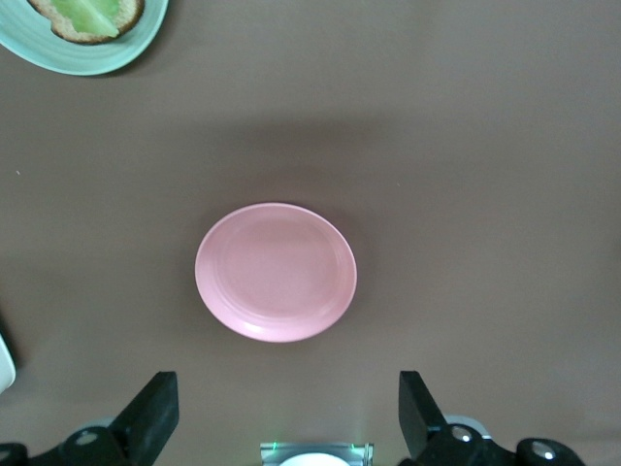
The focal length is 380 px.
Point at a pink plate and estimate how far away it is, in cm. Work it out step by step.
Pixel: (275, 271)
Opposite edges: (195, 272), (355, 272)
Apparent size = 355 − 195 = 160 px
Real size ≈ 19.7 cm
Depth = focal length × real size ÷ apparent size = 380 × 19.7 ÷ 160 = 46.8 cm
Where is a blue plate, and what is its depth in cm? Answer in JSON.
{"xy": [26, 34], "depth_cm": 35.8}
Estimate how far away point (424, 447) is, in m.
0.110
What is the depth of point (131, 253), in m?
0.473
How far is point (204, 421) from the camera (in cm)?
60.8
